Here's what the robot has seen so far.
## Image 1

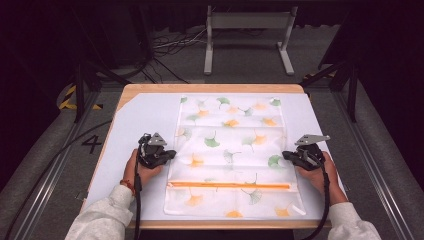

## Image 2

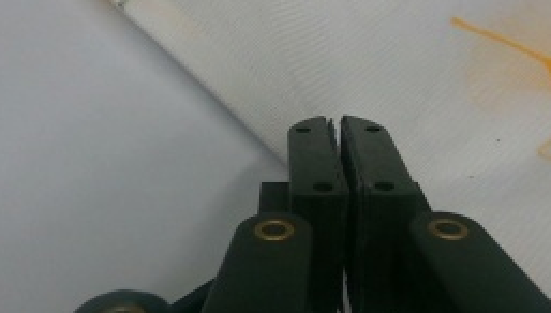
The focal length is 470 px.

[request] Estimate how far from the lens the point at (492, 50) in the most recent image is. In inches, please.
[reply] 5.4
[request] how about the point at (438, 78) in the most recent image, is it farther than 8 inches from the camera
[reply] No
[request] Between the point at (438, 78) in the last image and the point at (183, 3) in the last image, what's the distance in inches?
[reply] 3.0
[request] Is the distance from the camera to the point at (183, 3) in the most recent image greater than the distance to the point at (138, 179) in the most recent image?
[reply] Yes
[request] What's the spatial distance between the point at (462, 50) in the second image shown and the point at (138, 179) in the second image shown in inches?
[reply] 3.9
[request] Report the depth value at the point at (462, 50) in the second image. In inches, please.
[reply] 5.4
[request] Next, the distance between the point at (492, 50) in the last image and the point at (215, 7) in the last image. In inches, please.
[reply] 3.3
